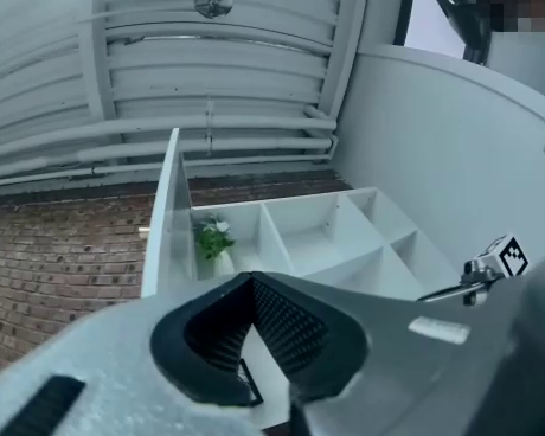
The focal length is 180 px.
### Which is closer: the spot at 98,196, the spot at 351,58? Reply in plain English.
The spot at 98,196 is in front.

### Find the distance between the spot at 351,58 and the spot at 348,61. Reply in plain English.
It's about 3.1 centimeters.

### Depth of the spot at 290,30 from the viewer? Reply in plain English.
Close to 90.9 centimeters.

### I'd like the distance from the camera to the spot at 348,61. Reply in plain English.
Depth: 106.1 centimeters.

### how far away is the spot at 309,179 from the camera in this shot
Reply in plain English.
About 146.2 centimeters.

### Estimate the distance between the camera and the spot at 110,113. Reply in plain English.
81.0 centimeters or so.

